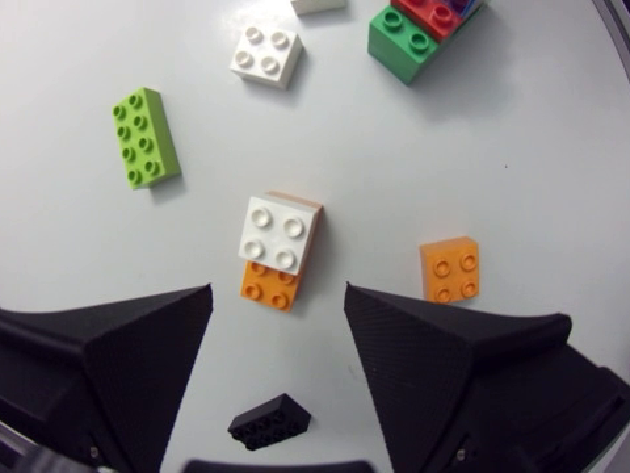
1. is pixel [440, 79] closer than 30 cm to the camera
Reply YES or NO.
YES
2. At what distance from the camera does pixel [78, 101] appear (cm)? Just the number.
17.8
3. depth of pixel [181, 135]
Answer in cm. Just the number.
17.3
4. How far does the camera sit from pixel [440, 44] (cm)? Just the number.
10.8
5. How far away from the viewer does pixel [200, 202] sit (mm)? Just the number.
182
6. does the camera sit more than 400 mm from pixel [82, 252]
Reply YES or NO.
NO
